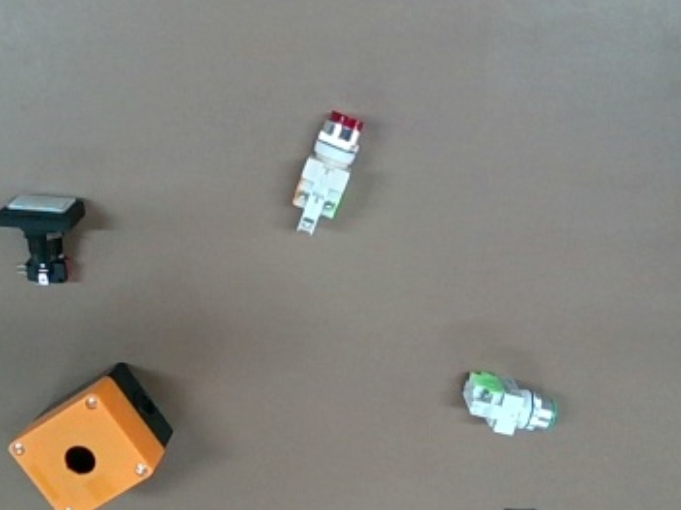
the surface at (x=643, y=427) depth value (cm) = 56.9
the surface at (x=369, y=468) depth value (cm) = 58.2
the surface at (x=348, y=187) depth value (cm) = 53.3
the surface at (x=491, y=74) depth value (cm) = 51.3
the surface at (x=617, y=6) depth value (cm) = 50.1
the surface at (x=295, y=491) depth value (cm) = 58.8
